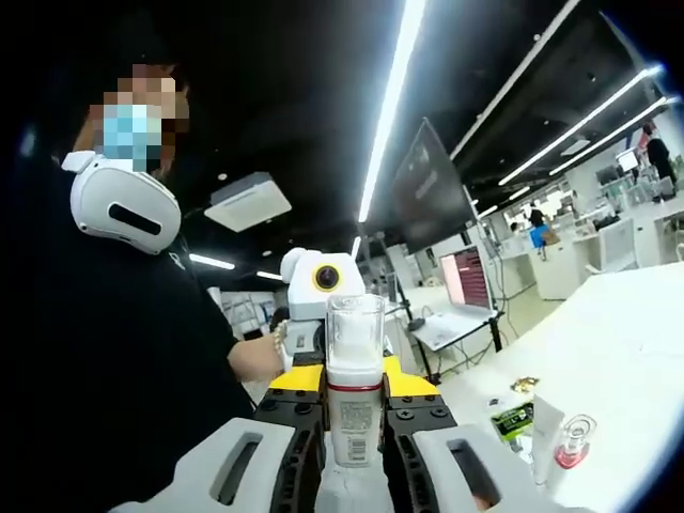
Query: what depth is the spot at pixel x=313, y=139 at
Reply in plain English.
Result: The range from the camera to the spot at pixel x=313, y=139 is 2.29 meters.
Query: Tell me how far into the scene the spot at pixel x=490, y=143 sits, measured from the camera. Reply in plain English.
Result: From the lens, the spot at pixel x=490, y=143 is about 3.14 meters away.
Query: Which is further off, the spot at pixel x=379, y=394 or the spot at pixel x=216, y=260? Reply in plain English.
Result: Between the spot at pixel x=379, y=394 and the spot at pixel x=216, y=260, the object deeper in the scene is the spot at pixel x=216, y=260.
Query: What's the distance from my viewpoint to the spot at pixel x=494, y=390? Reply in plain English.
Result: The spot at pixel x=494, y=390 sits 0.44 meters from the camera.
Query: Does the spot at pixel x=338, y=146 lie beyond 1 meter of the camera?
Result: yes
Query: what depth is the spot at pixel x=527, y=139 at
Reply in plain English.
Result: In camera coordinates, the spot at pixel x=527, y=139 has a depth of 3.00 meters.
